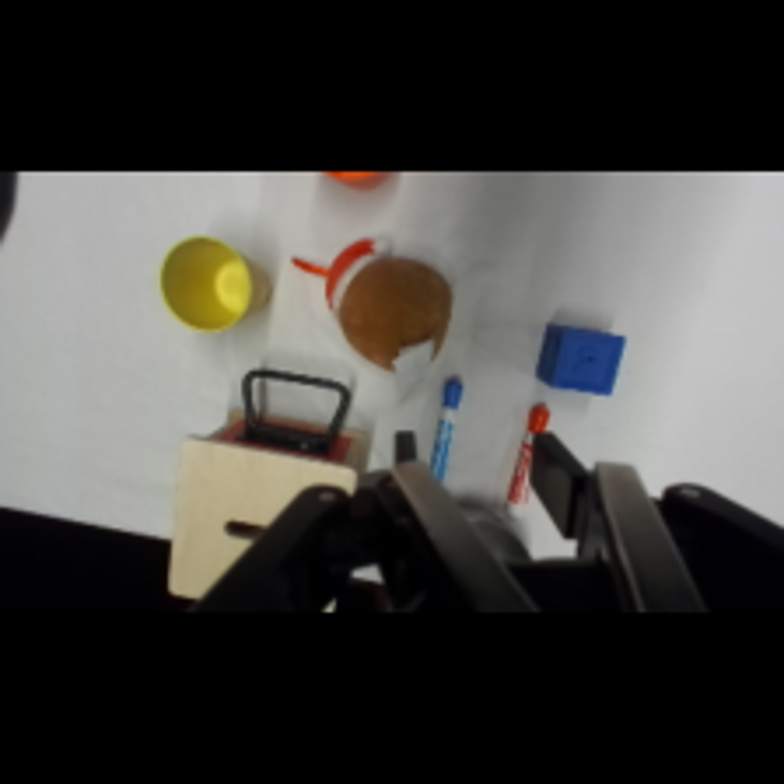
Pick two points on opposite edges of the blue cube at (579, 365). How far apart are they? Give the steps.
True size ≈ 5.5 cm
Opposite edges: (575, 391), (586, 329)
Apparent size = √((586 - 575)² + (391 - 329)²) = 63 px
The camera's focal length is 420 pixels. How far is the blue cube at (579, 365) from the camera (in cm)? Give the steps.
Depth = focal length · true size / apparent size = 420 · 5.5 / 63 = 36.7 cm
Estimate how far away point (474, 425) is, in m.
0.45
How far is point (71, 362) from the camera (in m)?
0.46
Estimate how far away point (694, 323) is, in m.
0.41
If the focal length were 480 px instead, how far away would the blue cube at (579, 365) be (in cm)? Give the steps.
Depth = focal length · true size / apparent size = 480 · 5.5 / 63 = 41.9 cm
